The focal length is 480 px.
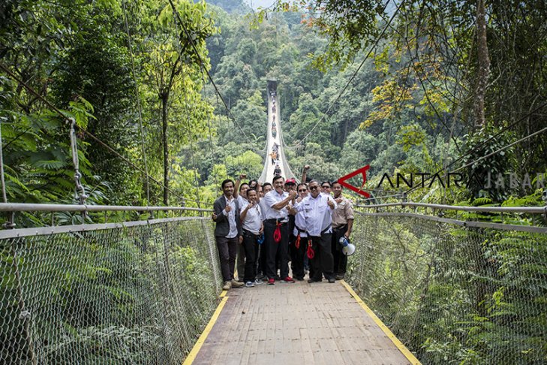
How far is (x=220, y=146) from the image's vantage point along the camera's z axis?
28.9 meters

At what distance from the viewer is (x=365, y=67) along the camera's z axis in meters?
22.5

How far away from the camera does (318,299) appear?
13.5 ft

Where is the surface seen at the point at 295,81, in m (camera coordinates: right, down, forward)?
(1.88, -8.71, 41.72)

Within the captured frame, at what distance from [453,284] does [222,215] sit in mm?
2541

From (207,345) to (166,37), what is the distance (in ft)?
21.4

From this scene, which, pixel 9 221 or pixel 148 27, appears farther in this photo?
pixel 148 27

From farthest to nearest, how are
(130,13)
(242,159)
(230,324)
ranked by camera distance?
(242,159) → (130,13) → (230,324)

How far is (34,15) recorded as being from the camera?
11.8 ft

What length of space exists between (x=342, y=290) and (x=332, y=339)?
160cm

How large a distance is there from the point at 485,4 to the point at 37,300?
477cm

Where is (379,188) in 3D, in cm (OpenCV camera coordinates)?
(171, 10, 782)

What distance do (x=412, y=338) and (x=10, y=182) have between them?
2349 mm

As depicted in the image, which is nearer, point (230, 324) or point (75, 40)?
point (230, 324)

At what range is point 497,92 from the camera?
200 inches

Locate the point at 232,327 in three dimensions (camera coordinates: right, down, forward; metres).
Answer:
(-0.28, 0.99, 3.28)

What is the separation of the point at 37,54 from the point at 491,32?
4326mm

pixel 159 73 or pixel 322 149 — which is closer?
pixel 159 73

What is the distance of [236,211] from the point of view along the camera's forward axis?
494 cm

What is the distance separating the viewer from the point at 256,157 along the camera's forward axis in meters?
28.5

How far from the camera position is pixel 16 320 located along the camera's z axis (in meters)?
1.40

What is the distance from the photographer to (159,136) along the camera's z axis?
28.2 ft

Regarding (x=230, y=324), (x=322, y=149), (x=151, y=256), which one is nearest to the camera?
(x=151, y=256)
